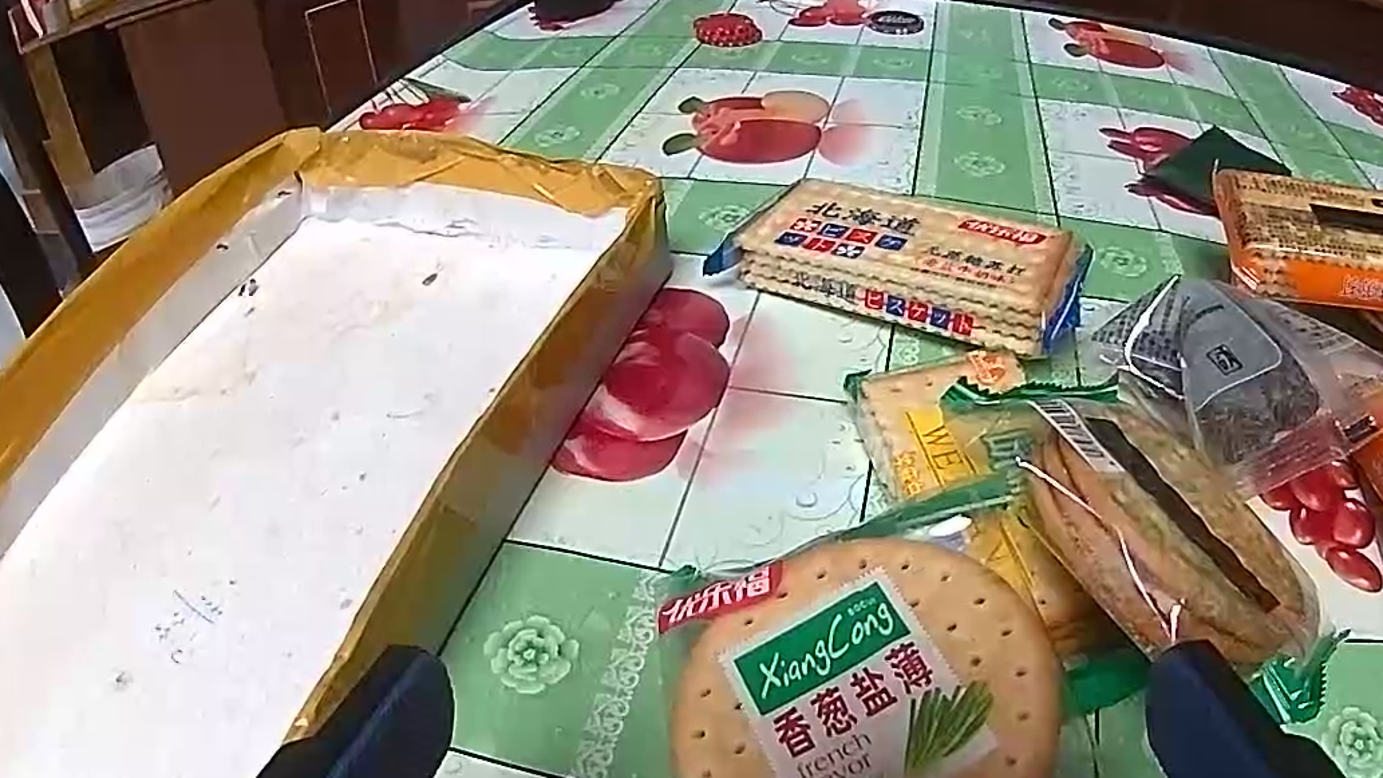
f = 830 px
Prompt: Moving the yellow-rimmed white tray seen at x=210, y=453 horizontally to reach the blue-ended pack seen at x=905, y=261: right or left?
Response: right

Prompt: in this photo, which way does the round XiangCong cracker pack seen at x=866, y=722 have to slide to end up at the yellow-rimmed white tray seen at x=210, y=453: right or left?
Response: left

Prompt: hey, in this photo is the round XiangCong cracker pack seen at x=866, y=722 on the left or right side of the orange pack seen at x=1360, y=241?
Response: left

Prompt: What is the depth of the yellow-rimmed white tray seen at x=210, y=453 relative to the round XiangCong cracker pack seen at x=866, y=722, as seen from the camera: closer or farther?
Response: farther

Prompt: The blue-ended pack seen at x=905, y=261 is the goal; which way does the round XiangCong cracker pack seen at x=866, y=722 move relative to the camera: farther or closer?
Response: farther

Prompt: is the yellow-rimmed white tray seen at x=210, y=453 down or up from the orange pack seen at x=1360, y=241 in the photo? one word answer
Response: down

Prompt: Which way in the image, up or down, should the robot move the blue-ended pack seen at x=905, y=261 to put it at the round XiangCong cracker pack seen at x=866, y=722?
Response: down

